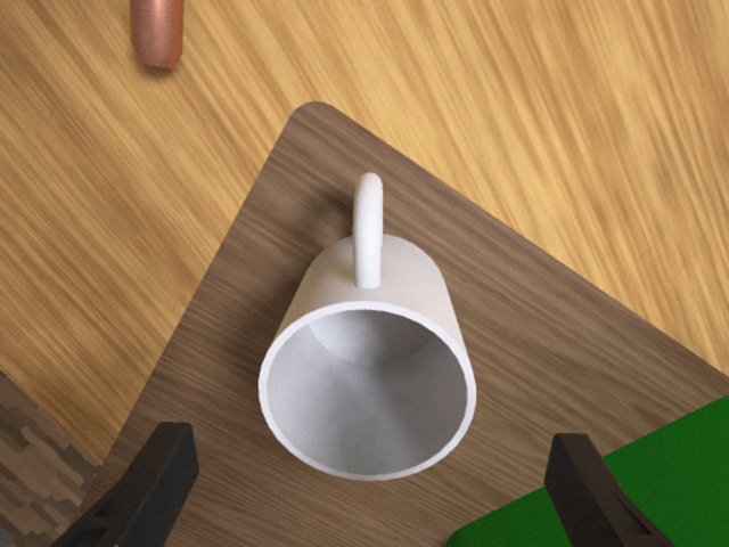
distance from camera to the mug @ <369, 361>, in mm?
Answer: ~242 mm
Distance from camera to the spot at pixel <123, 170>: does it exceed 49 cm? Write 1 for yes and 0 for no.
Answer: 0
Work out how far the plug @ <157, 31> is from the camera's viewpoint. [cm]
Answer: ~17.2 cm
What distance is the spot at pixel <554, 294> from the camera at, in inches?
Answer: ~8.9 in
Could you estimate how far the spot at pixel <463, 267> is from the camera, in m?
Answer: ~0.222 m
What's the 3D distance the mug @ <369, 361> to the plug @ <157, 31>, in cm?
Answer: ~18.5 cm
